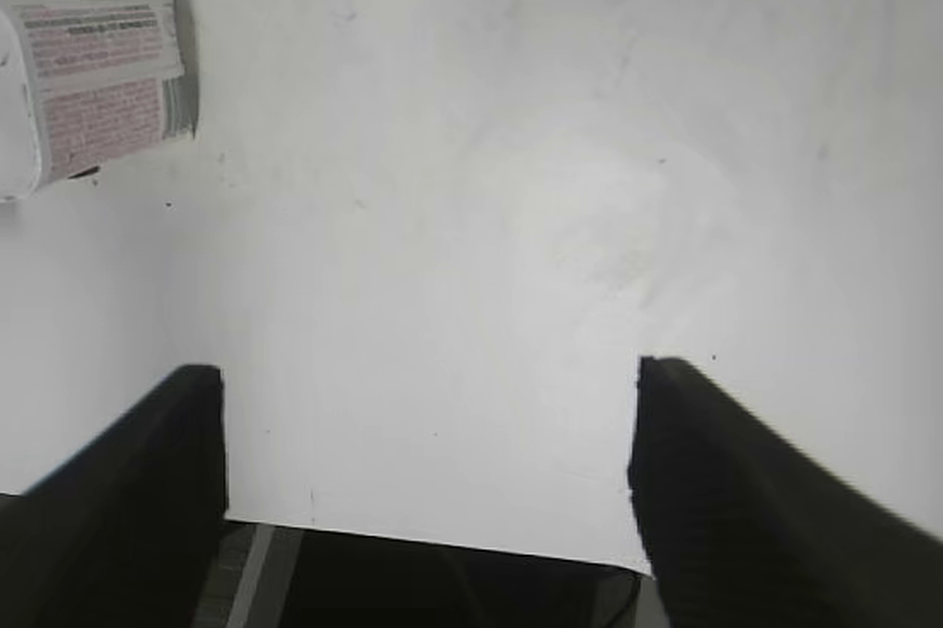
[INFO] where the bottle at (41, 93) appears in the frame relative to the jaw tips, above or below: Above.
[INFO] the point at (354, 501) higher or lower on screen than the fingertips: Lower.
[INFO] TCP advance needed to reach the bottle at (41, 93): 12.6cm.
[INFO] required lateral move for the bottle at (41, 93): Left.
